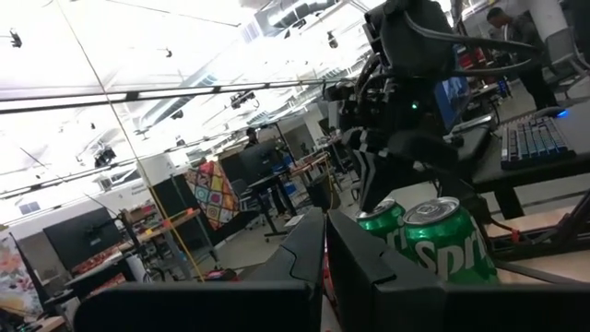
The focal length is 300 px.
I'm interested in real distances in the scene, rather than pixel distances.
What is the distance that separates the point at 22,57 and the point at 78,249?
177.8 cm

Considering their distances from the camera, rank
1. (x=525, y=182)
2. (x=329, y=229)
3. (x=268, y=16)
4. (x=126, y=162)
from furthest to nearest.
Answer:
(x=126, y=162), (x=268, y=16), (x=525, y=182), (x=329, y=229)

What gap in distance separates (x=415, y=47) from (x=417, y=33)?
0.01 meters

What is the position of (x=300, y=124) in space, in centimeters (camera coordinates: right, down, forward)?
(4.1, -75.4, 515.0)

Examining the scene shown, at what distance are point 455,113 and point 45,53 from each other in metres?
3.46

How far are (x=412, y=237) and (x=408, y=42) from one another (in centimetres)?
18.4

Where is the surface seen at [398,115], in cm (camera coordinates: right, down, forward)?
(11.2, -5.9, 33.0)

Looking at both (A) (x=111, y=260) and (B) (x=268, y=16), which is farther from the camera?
(B) (x=268, y=16)

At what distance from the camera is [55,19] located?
2556 millimetres

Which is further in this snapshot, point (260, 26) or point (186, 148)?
point (186, 148)

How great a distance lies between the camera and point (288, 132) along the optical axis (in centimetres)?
512.0

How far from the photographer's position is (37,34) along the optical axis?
100.49 inches

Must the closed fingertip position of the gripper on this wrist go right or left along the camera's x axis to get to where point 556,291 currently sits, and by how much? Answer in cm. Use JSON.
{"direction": "right", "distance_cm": 2.0}

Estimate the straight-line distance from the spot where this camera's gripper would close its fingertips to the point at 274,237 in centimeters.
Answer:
438.2

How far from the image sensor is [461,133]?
3.819ft

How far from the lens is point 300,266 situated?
0.06 m

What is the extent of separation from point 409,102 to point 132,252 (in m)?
3.40

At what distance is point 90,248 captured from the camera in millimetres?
2771

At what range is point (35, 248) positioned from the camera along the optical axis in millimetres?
3130

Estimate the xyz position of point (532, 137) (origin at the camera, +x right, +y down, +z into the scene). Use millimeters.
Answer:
(724, -96, 913)

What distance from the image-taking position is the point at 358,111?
33.3 cm

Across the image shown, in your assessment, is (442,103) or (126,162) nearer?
(442,103)

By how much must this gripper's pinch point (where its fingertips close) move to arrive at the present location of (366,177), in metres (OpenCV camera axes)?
(0.073, -0.009, 0.251)

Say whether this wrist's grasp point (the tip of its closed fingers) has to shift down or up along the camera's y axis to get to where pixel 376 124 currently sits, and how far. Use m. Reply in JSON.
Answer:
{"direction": "up", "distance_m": 0.070}

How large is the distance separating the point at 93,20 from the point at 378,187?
343.8 cm

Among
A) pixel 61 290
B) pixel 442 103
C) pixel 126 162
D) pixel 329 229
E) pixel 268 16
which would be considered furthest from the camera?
pixel 126 162

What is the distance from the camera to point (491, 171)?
0.86 m
